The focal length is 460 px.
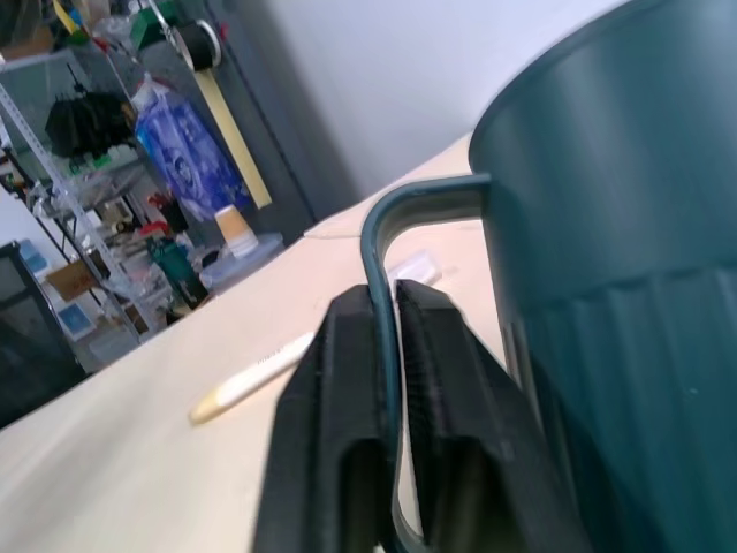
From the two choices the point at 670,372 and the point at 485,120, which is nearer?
the point at 670,372

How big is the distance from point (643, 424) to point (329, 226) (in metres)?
0.536

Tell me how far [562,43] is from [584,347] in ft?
0.185

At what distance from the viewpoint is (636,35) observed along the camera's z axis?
3.01 inches

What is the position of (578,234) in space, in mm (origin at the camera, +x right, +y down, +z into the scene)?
(38, -7, 79)

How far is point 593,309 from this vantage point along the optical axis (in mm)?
75

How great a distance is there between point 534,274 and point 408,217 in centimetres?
3.0

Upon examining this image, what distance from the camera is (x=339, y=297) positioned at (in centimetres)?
8.7

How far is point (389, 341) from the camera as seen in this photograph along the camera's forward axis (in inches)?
3.05

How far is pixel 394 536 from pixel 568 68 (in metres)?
0.086

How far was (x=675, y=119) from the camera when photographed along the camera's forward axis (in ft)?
0.241

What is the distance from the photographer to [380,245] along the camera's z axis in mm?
94

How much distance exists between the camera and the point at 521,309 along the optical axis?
0.086 m

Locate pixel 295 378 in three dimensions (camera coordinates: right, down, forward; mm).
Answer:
(-10, 16, 70)

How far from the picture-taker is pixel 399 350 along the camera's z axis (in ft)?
0.261

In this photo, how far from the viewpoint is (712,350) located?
0.216ft

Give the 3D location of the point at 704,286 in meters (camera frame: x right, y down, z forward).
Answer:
(0.051, 0.002, 0.068)

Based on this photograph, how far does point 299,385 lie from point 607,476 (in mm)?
53

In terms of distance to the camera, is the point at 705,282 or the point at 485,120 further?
the point at 485,120

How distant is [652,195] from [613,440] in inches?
1.61
